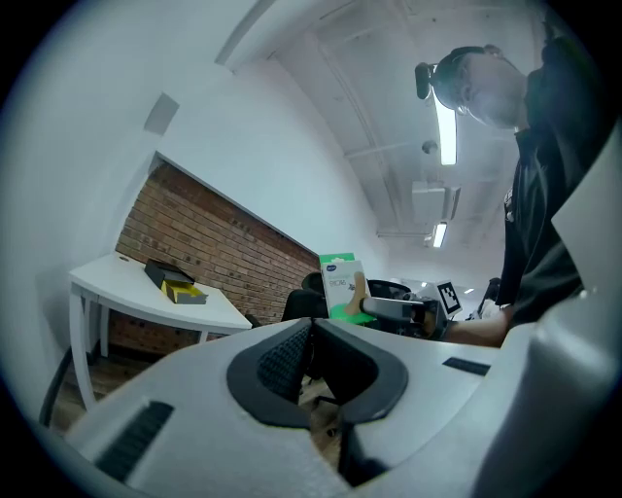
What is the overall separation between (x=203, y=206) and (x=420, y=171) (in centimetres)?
299.4

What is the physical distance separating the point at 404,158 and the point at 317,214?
1.746 meters

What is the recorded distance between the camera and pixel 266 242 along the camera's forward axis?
1.419m

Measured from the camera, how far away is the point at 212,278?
1.033 metres

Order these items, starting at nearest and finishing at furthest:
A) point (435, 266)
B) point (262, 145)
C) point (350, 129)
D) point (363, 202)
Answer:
point (262, 145) → point (350, 129) → point (363, 202) → point (435, 266)

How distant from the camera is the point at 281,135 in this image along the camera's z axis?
1247 mm

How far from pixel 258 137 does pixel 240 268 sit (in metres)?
1.170

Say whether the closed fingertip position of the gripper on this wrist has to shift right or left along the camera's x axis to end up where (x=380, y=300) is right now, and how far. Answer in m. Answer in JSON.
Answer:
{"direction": "right", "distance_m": 0.103}

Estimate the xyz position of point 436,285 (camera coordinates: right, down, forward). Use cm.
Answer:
(21.6, 6.8, 20.1)

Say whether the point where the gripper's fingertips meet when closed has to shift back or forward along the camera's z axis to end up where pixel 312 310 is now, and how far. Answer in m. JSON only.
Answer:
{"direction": "forward", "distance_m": 0.765}

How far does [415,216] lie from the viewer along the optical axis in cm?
251.2

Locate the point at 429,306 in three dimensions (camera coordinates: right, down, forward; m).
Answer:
(0.190, 0.098, 0.188)

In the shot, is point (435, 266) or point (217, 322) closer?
point (217, 322)

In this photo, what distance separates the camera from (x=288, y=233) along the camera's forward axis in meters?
1.426

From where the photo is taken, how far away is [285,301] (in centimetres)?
163.1

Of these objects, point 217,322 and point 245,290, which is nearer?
point 217,322

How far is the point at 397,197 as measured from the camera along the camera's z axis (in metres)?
2.720

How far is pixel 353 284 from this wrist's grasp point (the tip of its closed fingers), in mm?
140

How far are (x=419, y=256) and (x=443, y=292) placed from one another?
475.4 centimetres

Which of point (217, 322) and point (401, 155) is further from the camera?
point (401, 155)

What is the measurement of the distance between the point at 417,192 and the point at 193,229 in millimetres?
2897

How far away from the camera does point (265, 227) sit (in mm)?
1397

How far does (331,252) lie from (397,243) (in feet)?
10.973

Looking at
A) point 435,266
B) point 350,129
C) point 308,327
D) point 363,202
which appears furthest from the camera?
point 435,266

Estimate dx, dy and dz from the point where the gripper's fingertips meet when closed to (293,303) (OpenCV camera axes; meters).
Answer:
(-0.115, 0.319, 0.791)

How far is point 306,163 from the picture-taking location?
5.077 ft

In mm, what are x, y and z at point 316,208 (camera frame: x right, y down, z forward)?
(69, -450, 1726)
